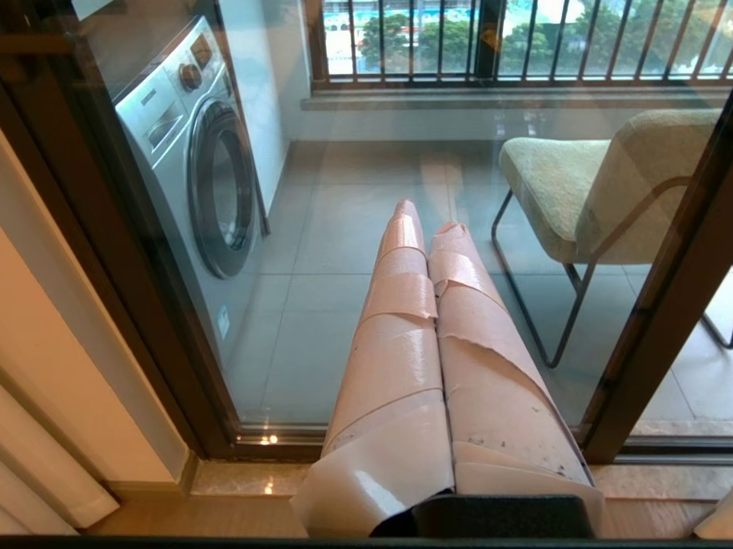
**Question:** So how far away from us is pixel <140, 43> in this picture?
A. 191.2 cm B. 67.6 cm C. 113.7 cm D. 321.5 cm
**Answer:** B

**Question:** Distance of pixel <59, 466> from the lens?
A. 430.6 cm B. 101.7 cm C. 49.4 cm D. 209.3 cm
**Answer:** B

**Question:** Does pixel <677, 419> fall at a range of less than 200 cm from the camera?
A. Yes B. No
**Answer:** A

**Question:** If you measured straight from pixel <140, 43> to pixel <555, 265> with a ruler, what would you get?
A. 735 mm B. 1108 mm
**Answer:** A

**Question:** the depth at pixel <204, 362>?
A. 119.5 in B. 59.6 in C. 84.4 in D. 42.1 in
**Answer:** D

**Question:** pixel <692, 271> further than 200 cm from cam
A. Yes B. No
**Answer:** B

